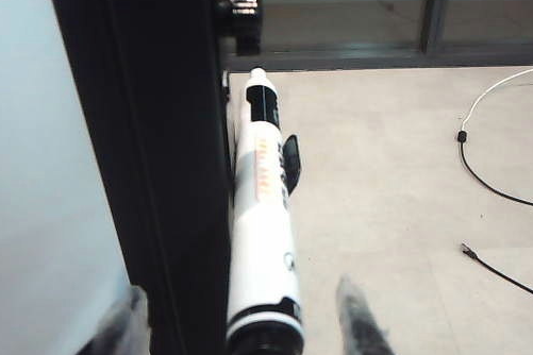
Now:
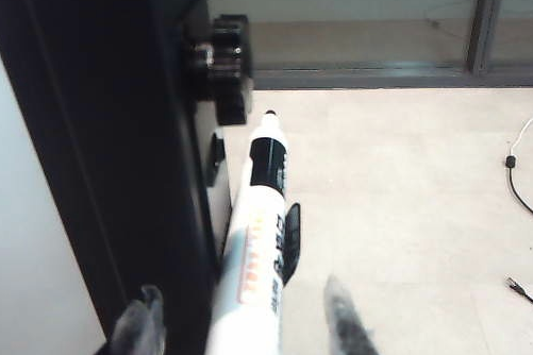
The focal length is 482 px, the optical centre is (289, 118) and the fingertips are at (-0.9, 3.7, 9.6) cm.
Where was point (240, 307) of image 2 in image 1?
[259, 204]
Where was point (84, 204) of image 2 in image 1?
[123, 130]
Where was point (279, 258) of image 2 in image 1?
[283, 174]
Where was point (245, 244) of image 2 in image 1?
[255, 163]
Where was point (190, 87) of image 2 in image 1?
[216, 26]
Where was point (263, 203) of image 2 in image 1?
[264, 133]
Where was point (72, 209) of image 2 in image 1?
[106, 144]
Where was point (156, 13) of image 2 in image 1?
out of view
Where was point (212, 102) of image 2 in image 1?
[233, 37]
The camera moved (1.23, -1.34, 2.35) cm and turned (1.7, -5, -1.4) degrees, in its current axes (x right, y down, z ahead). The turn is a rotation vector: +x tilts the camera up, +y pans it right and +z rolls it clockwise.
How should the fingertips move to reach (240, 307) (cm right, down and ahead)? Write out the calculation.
Same point in image 1: (259, 204)
Lens distortion: small
With the camera's turn undone = (259, 204) rotated by (-1.7, 5, 1.4) degrees = (299, 218)
Shift in y = 218 - 307 = -89 px
Pixels from centre = 218 - 118 = 100 px
Depth = (focal length × move down - pixels from centre × move ahead) / shift = (482 × (-1.34) - 100 × 2.35) / (-89) = (-645.88 - 235) / (-89) = -880.88 / (-89) = 9.9 cm
Right of the camera = (x - centre x) × depth / focal length = (240 - 289) × 9.9 / 482 = -1.0 cm
Down from the camera = (y - centre y) × depth / focal length = (307 - 118) × 9.9 / 482 = 3.9 cm
From the fingertips = (right, down, depth) - fingertips = (-1.0, 3.9, 9.9) - (-0.9, 3.7, 9.6) = (-0.1, 0.2, 0.3) cm
Between the fingers? yes
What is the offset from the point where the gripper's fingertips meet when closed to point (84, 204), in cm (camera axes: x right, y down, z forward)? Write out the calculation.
Same point in image 1: (123, 130)
Lens distortion: small
With the camera's turn undone = (123, 130) rotated by (-1.7, 5, 1.4) degrees = (168, 140)
Shift in x = 168 - 84 = 84 px
Pixels from centre = 168 - 289 = -121 px
Depth = (focal length × move right - pixels from centre × move ahead) / shift = (482 × 1.23 - (-121) × 2.35) / 84 = (592.86 - (-284.35)) / 84 = 877.21 / 84 = 10.4 cm
Right of the camera = (x - centre x) × depth / focal length = (84 - 289) × 10.4 / 482 = -4.4 cm
Down from the camera = (y - centre y) × depth / focal length = (204 - 118) × 10.4 / 482 = 1.9 cm
From the fingertips = (right, down, depth) - fingertips = (-4.4, 1.9, 10.4) - (-0.9, 3.7, 9.6) = (-3.5, -1.8, 0.8) cm
Between the fingers? no
